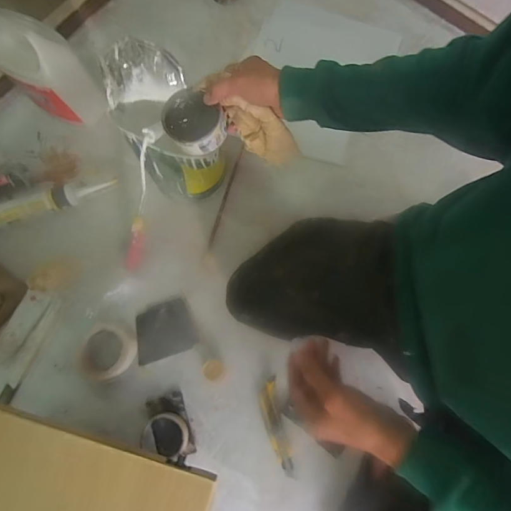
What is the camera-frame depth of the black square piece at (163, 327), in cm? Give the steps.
Edges: (137, 347), (196, 326)
True size across the line of sight ≈ 13.0 cm
Size in the image = √((196 − 137)² + (347 − 326)²) = 63 px
Focal length ≈ 380 px
Depth = focal length × true size / size in the image = 380 × 13.0 / 63 = 78.4 cm
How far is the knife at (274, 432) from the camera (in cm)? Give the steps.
Edges: (265, 377), (288, 476)
True size across the line of sight ≈ 19.8 cm
Size in the image = √((288 − 265)² + (476 − 377)²) = 102 px
Depth = focal length × true size / size in the image = 380 × 19.8 / 102 = 73.8 cm
